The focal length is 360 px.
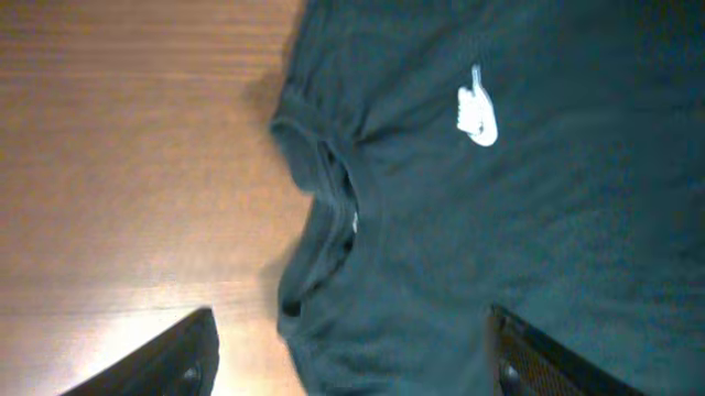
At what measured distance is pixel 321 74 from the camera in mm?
238

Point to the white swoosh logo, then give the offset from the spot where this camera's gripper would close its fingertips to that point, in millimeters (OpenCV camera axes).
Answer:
[477, 107], offset (86, -97, 151)

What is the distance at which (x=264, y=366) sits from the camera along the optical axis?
0.912 feet

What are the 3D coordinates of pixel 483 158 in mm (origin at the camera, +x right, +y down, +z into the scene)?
(91, -28, 253)

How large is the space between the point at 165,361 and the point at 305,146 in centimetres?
18.0

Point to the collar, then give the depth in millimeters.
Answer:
(325, 209), 255 millimeters

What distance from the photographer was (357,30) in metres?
0.234

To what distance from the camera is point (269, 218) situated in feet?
0.839

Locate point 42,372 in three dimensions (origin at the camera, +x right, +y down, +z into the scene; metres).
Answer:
(-0.240, 0.134, 0.272)

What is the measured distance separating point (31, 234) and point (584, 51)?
40.7cm

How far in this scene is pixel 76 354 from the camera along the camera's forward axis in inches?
10.65

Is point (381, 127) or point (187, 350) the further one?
point (381, 127)

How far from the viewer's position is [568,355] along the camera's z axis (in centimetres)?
6.6

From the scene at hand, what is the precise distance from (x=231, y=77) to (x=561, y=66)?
0.223 m

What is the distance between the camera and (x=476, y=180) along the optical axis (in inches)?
10.09

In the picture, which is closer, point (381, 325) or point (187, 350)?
point (187, 350)

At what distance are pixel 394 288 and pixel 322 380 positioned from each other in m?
0.095

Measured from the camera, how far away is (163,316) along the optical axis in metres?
0.267

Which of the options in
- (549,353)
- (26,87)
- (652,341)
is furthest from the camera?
(652,341)
